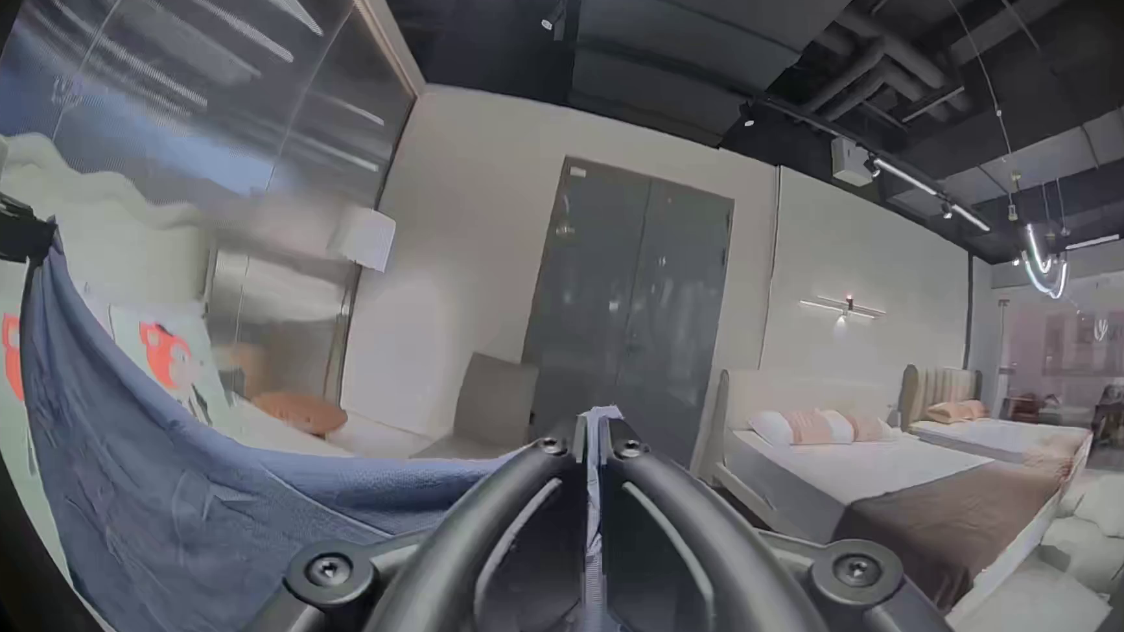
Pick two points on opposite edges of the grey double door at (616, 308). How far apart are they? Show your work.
Actual span: about 146.3 cm
Edges: (534, 290), (717, 330)
Span in pixels = sqrt((717 - 534)^2 + (330 - 290)^2) = 187 px
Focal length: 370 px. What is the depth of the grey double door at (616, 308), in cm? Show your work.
Depth = focal length * actual span / span in pixels = 370 * 146.3 / 187 = 289.5 cm
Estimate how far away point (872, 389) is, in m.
2.930
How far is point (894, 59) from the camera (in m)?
2.282
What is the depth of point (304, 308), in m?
1.808
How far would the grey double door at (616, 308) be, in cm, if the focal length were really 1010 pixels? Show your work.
Depth = focal length * actual span / span in pixels = 1010 * 146.3 / 187 = 790.2 cm
